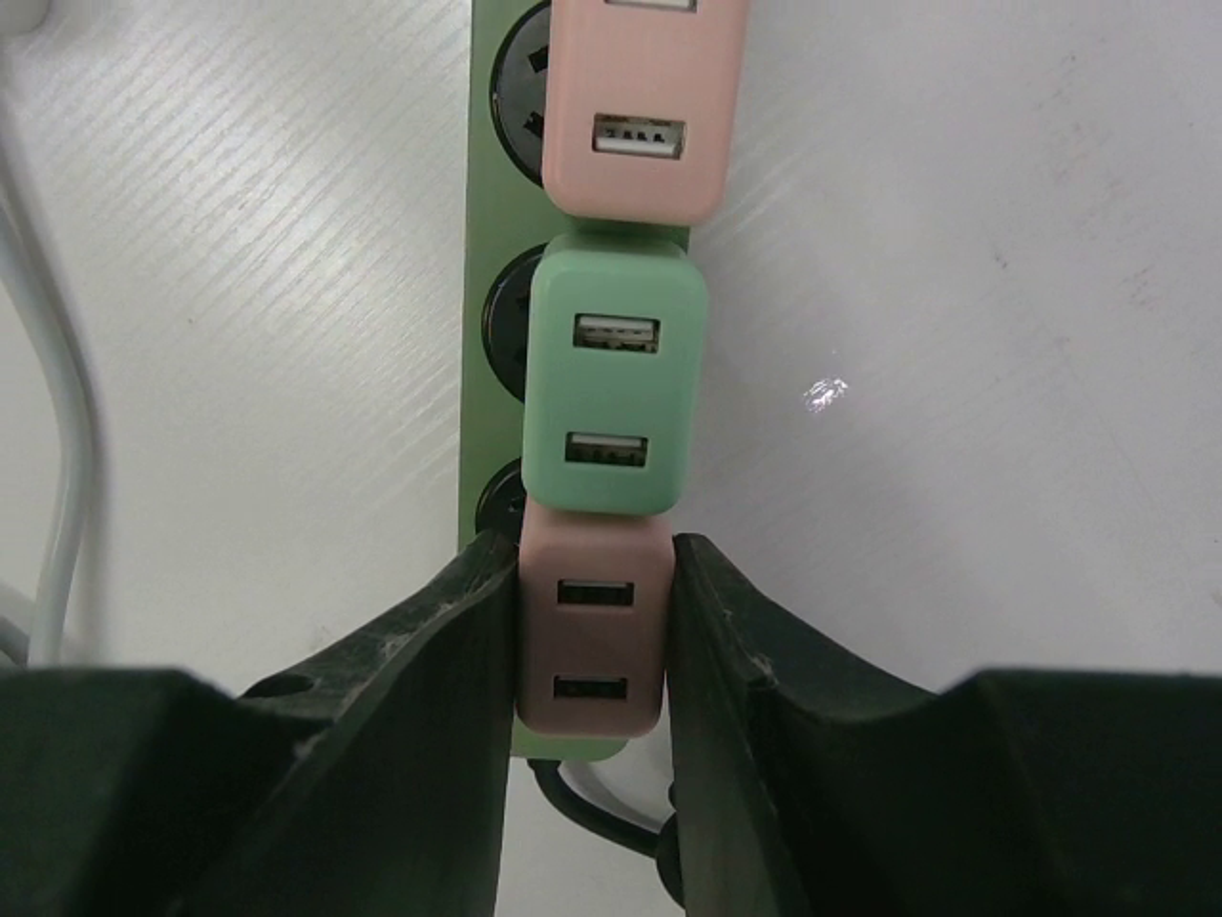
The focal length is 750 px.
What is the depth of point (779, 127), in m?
0.164
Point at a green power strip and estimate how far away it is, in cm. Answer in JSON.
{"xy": [516, 220], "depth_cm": 14.4}
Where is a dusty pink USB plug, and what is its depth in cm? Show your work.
Position in the image: (596, 574)
Opposite edges: (522, 615), (664, 629)
Size in pixels = √((664 - 522)² + (629 - 615)²) = 143 px
Physical size ≈ 2.3 cm
Distance = focal length × physical size / size in pixels = 750 × 2.3 / 143 = 12.1 cm
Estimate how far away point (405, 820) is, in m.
0.067
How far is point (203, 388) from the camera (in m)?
0.186
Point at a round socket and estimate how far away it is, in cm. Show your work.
Position in the image: (506, 306)
Opposite edges: (500, 380), (516, 258)
Size in pixels = √((516 - 500)² + (380 - 258)²) = 123 px
Physical size ≈ 2.4 cm
Distance = focal length × physical size / size in pixels = 750 × 2.4 / 123 = 14.6 cm
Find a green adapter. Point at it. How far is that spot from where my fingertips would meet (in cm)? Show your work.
Where the fingertips would meet: at (593, 546), depth ≈ 14.9 cm
Green adapter: at (617, 304), depth ≈ 10.2 cm
Ahead = object depth - fingertip depth = 10.2 - 14.9 = -4.7 cm
Right of the fingertips ≈ 0.4 cm
Down from the fingertips ≈ -3.9 cm
Straight-line distance = √(ahead² + right² + down²) = √((-4.7)² + 0.4² + (-3.9)²) = 6.1 cm
